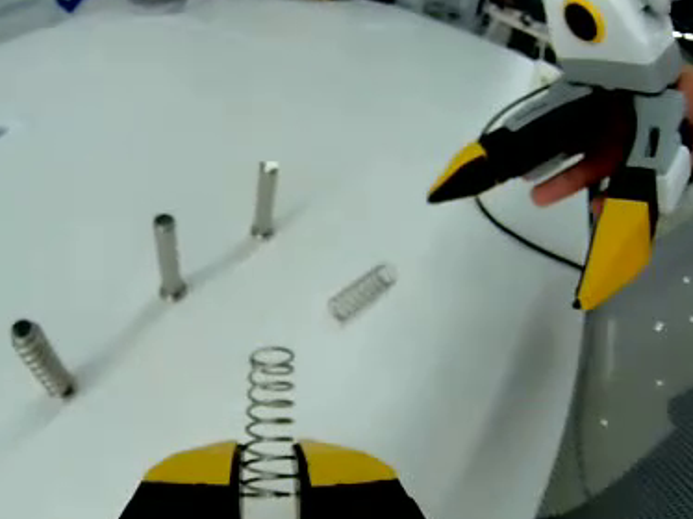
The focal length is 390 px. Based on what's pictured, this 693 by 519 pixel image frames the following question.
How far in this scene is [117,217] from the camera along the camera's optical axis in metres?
0.251

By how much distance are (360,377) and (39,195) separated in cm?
28.5

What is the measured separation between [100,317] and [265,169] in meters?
0.134

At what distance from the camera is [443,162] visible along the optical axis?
417mm

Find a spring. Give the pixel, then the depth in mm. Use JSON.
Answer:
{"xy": [269, 403], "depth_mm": 185}

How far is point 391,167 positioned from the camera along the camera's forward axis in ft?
1.242

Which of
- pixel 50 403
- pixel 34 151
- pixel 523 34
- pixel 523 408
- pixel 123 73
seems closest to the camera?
pixel 50 403

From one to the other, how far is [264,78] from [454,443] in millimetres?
486

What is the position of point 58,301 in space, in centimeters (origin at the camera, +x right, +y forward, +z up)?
(-17.3, 19.1, -2.6)

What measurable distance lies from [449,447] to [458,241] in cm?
17.4

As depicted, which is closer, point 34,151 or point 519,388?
point 519,388

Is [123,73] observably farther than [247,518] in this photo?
Yes

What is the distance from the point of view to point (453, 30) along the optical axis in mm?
1277

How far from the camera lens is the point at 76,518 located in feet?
0.386

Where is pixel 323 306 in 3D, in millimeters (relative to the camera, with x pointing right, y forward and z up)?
(-14, 241, -29)

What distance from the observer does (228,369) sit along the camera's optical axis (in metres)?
0.196

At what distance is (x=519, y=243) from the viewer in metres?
0.342

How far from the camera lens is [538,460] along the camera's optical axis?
19.7 centimetres
